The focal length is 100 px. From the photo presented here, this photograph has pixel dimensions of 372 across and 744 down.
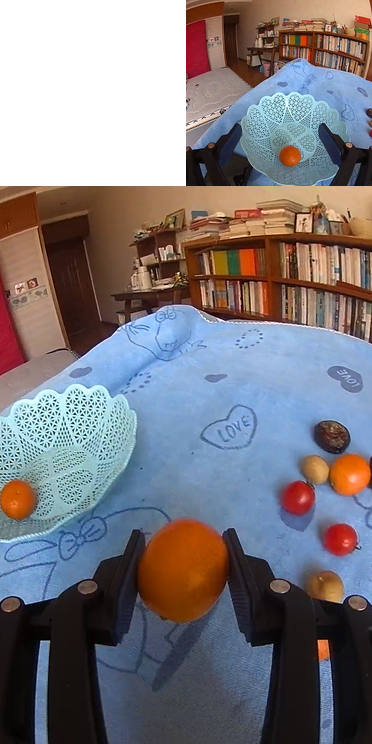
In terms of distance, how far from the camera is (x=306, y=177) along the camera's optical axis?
0.111 metres

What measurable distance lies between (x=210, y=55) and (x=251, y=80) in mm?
1930

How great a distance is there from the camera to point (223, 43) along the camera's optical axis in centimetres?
277.8

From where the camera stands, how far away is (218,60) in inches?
113.04

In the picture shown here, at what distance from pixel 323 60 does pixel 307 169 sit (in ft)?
4.973

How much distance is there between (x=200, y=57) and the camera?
2140 millimetres

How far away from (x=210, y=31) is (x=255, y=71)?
7.197 feet

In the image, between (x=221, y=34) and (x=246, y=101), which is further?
(x=221, y=34)

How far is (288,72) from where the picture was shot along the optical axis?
381 mm

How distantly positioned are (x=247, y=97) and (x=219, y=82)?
4.457 feet

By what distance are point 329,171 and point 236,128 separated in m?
0.157

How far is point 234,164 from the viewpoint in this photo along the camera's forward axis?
0.136 metres

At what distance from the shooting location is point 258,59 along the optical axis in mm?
3011

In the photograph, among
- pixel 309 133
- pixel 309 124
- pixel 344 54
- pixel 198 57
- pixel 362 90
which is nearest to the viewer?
pixel 309 133

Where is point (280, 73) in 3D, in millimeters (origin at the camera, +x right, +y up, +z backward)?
(5, 77, -378)

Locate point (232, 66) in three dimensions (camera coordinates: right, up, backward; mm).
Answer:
(-1808, 1025, -3465)

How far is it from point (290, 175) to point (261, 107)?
0.511ft

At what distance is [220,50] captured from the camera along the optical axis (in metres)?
2.803

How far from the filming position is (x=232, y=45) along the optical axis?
4.656 metres

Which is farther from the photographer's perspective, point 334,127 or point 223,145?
point 334,127

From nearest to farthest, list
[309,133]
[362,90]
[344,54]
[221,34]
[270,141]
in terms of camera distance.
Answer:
[270,141] < [309,133] < [362,90] < [344,54] < [221,34]

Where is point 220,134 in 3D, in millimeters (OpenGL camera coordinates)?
(-123, -85, -168)

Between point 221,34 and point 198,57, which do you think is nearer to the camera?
point 198,57
